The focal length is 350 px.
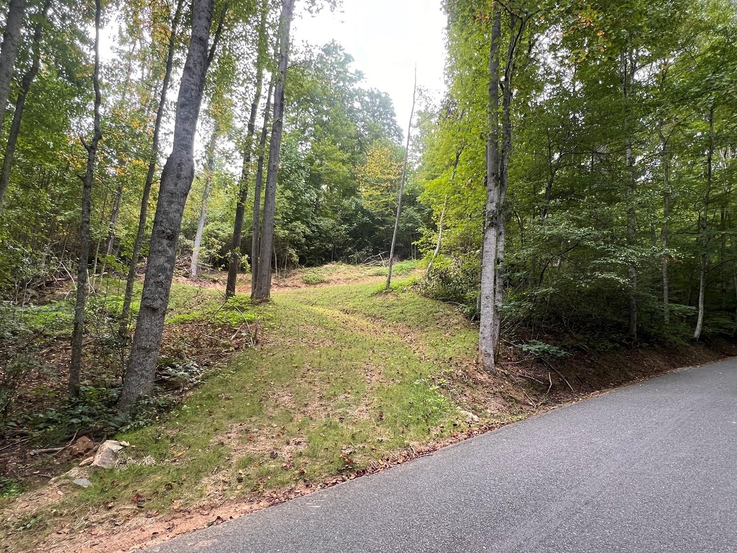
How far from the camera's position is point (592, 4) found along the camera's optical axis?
7.04m

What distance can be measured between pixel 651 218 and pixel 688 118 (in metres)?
5.65

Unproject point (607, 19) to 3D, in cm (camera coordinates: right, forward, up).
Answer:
(496, 724, 524)

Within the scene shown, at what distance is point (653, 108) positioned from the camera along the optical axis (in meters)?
8.84

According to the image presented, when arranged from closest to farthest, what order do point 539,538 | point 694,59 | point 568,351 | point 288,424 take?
point 539,538, point 288,424, point 568,351, point 694,59

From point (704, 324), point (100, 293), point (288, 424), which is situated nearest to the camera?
point (288, 424)

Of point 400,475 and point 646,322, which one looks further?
point 646,322

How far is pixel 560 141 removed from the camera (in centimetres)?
852

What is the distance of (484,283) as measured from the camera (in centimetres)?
744

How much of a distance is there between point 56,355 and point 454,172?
10.6m

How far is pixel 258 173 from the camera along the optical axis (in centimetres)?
1099

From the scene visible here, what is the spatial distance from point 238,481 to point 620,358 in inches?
386

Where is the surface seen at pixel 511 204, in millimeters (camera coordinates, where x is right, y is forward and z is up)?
(3401, 8191, 1649)

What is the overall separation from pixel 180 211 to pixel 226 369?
9.18 feet

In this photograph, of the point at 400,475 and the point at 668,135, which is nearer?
the point at 400,475

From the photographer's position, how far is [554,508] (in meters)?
2.80

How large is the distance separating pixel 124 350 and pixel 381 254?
18950 millimetres

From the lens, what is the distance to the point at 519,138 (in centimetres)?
894

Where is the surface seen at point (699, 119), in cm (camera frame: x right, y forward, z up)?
(1145, 1177, 533)

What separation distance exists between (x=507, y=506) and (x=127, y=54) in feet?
34.1

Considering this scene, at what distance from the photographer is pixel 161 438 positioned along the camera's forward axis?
439 centimetres

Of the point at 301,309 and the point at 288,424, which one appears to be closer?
the point at 288,424

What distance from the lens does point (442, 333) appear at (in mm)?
9681
